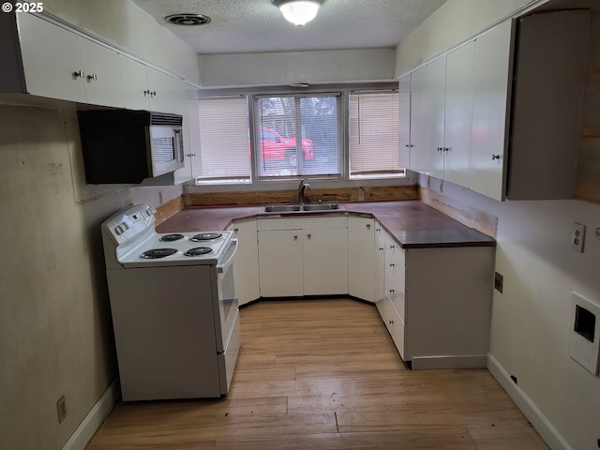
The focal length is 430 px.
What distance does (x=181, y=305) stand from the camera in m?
2.55

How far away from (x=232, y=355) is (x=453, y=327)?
1.48 metres

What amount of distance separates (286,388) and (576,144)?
211 cm

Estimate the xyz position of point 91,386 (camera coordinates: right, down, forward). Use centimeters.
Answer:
(-116, 90, 240)

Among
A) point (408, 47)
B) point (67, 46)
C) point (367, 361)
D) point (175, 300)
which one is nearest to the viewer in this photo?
point (67, 46)

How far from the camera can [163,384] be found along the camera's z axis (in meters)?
2.62

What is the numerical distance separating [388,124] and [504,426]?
123 inches

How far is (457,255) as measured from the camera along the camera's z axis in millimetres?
2770

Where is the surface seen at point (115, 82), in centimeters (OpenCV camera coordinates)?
(-96, -75, 225)

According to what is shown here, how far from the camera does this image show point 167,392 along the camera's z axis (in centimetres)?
263

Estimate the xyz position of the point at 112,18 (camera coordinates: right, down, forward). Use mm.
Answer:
(-996, -1101, 2289)

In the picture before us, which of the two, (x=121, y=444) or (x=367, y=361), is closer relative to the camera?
(x=121, y=444)

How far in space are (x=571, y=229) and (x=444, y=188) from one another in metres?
1.85

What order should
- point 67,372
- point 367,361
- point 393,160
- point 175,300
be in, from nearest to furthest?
point 67,372 → point 175,300 → point 367,361 → point 393,160

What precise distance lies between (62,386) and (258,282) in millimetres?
2187

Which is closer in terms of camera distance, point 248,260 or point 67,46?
point 67,46

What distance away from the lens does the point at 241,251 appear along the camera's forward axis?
3990 millimetres

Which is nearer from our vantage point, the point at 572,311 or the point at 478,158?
the point at 572,311

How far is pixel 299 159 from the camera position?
4617mm

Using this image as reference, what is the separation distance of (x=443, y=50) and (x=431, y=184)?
1517 millimetres

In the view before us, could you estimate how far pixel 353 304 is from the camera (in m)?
4.08

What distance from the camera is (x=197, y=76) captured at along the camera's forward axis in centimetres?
411

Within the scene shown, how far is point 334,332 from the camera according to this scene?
3516mm
